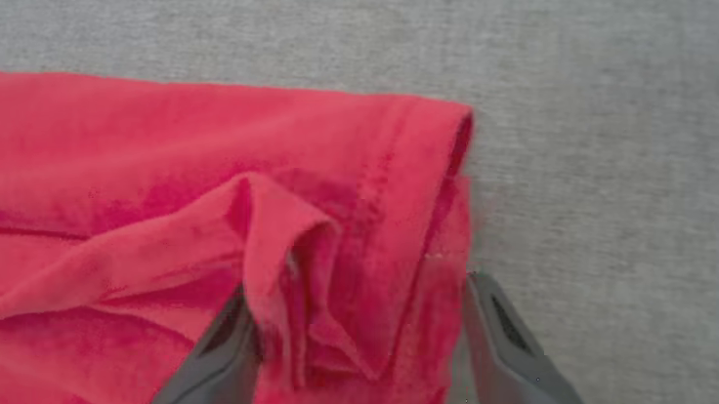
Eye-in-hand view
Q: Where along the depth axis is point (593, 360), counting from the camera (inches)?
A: approx. 4.2 inches
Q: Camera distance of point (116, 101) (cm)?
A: approx. 14.7 centimeters
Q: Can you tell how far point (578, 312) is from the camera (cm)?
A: approx. 11.0 centimeters
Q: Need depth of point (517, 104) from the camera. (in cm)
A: approx. 12.3 centimeters
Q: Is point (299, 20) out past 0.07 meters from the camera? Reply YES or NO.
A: YES
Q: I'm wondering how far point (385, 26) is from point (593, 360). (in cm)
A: approx. 10.1 centimeters
